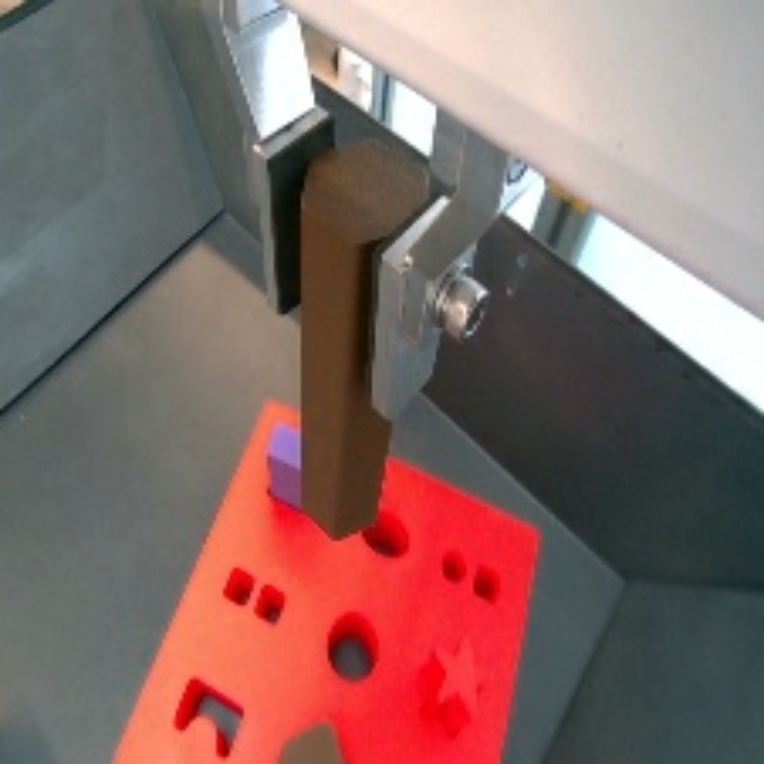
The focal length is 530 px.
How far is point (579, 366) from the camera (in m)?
0.395
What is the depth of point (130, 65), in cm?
53.7
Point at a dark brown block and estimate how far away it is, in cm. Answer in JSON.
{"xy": [356, 197], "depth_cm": 12.8}
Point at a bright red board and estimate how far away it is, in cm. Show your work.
Position in the image: (410, 735)
Endpoints: (183, 596), (502, 734)
Size in the image = √((502 - 183)² + (734 - 596)²) = 348 px
Physical size ≈ 22.9 cm
Depth = focal length · physical size / size in the image = 530 · 22.9 / 348 = 34.9 cm
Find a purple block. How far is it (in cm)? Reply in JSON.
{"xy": [285, 451], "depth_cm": 36.8}
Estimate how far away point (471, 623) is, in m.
0.374
